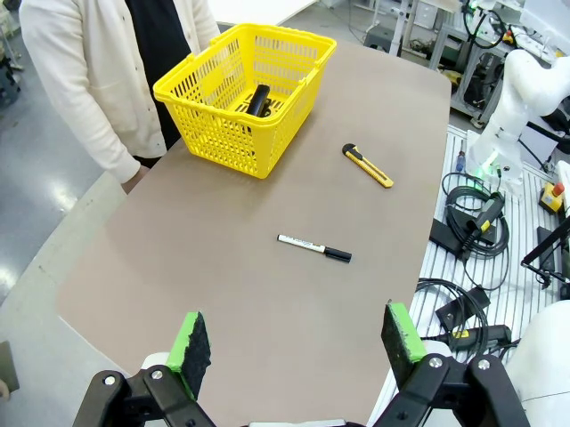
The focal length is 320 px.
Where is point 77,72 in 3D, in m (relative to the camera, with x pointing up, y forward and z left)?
(0.287, 0.501, 0.407)

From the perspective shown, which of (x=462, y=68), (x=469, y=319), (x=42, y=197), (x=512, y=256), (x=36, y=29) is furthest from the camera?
(x=462, y=68)

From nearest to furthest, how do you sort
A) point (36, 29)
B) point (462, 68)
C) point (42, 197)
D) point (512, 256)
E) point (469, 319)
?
point (36, 29) → point (469, 319) → point (512, 256) → point (42, 197) → point (462, 68)

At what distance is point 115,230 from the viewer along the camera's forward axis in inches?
22.85

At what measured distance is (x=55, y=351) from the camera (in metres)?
1.226

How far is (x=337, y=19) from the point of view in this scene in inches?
129.06

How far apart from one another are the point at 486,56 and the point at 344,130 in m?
2.470

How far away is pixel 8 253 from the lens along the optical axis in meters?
1.485

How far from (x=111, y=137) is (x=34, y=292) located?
138.6cm

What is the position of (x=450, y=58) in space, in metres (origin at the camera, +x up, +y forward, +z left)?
(1.492, 2.482, -1.562)

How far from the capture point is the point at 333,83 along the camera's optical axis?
873 mm

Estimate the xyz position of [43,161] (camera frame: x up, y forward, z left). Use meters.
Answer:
(0.415, 1.899, 1.786)

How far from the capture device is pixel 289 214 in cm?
61.5

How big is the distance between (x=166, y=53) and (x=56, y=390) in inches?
61.23

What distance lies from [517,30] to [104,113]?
2520 mm

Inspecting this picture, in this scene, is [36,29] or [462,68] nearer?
[36,29]

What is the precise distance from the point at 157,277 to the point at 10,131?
2891mm

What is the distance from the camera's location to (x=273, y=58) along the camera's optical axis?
0.731 m

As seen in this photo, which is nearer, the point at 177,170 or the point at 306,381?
the point at 306,381

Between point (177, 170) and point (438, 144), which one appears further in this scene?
point (438, 144)

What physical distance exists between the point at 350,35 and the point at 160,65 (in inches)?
118.54

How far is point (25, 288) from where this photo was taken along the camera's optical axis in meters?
1.382

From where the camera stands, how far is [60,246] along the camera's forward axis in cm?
154.2
